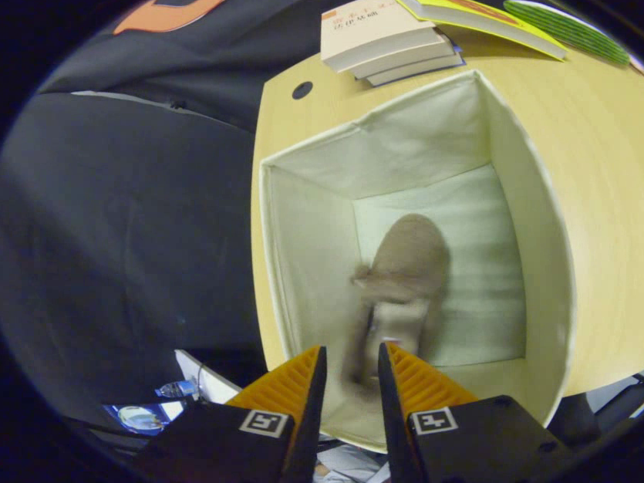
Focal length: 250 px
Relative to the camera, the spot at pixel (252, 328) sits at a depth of 97.5 centimeters.
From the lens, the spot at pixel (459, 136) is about 17.9 centimeters away.
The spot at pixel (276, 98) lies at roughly 52.1 centimeters from the camera.
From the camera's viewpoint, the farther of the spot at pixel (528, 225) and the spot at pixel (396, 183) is the spot at pixel (396, 183).
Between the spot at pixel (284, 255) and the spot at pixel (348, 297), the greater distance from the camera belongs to the spot at pixel (348, 297).
